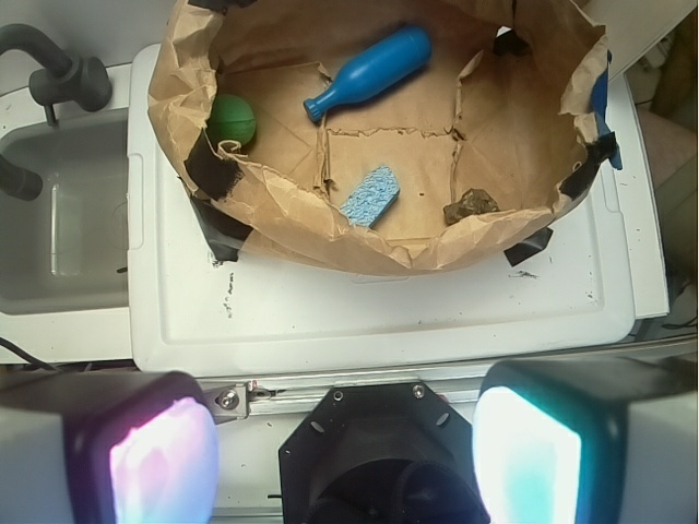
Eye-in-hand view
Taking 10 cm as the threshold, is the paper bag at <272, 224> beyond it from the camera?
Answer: yes
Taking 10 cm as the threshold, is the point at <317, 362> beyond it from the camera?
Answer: yes
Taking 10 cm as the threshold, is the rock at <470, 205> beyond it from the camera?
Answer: yes
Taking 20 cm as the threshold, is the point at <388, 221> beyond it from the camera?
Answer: yes
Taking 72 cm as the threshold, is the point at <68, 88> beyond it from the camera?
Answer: no
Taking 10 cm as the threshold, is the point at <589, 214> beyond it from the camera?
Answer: yes
